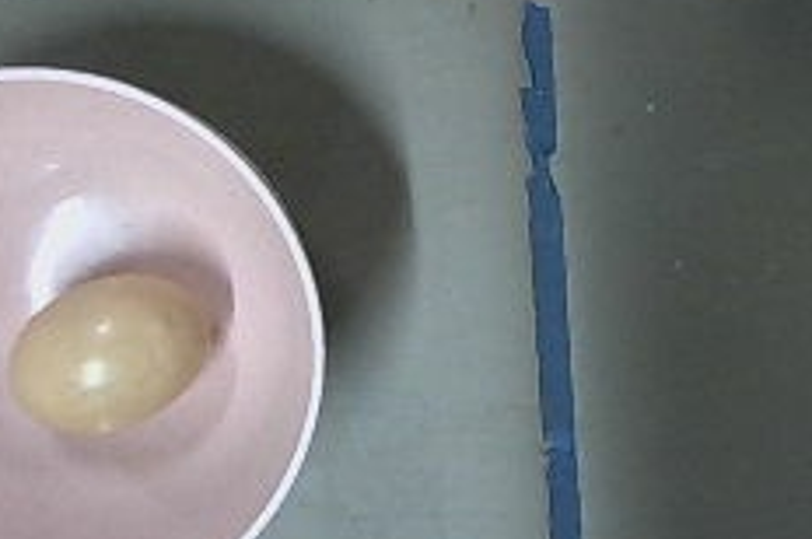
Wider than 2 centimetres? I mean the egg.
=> Yes.
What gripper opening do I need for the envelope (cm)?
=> Not in view.
